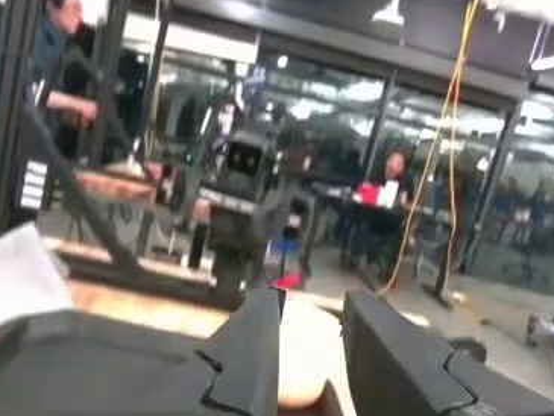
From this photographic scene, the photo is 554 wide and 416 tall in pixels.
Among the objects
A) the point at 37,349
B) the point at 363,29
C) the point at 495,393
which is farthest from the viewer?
the point at 363,29

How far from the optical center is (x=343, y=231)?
478.0 centimetres

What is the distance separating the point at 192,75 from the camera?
435.1cm

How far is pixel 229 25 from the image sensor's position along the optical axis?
14.375 ft

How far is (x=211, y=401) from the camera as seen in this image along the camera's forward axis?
0.061 meters

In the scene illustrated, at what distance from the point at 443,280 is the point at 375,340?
5233 millimetres

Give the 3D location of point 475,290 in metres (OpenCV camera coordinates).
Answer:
(2.088, 0.871, 5.189)

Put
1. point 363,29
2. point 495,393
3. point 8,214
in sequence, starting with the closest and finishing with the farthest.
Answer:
1. point 495,393
2. point 8,214
3. point 363,29

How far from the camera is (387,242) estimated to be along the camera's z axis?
15.669 ft

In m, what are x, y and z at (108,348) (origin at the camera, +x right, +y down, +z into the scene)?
(-0.189, 0.158, 0.549)

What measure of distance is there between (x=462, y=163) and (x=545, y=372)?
207.3cm

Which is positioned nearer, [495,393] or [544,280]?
[495,393]

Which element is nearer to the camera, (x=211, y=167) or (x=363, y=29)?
(x=211, y=167)

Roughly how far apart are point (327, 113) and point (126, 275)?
4.048m

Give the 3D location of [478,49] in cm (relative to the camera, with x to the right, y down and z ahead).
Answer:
(187.5, -146.8, 468.6)

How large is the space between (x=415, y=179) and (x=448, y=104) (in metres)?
0.771

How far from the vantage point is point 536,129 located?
4.846 metres

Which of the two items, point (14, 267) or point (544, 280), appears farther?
point (544, 280)

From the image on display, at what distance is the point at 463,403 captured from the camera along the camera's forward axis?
0.059 m

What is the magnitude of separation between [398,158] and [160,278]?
421.4 cm

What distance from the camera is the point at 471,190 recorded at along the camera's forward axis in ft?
16.050

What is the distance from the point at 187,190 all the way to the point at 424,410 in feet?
1.763

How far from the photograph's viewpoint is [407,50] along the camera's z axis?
4611mm
